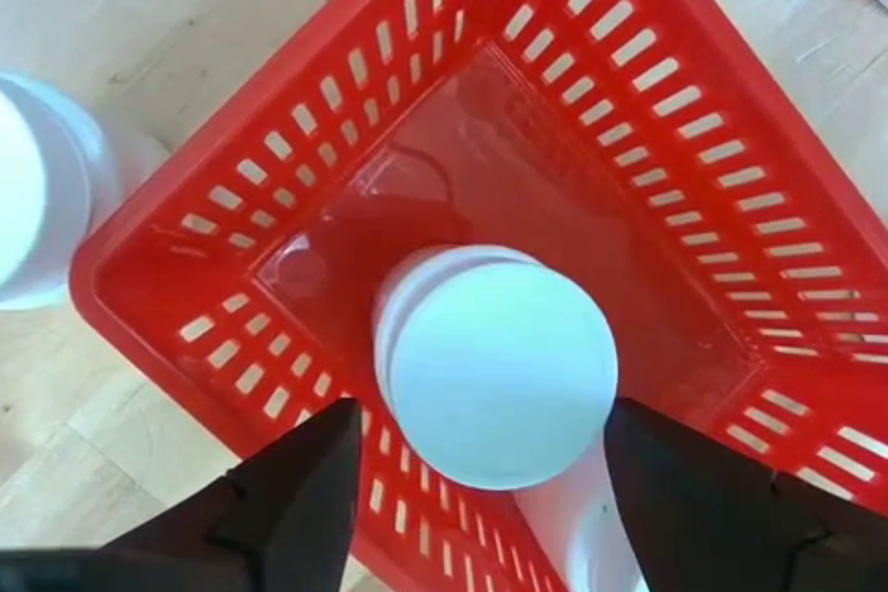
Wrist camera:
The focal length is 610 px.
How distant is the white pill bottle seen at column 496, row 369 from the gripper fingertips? 1.7 centimeters
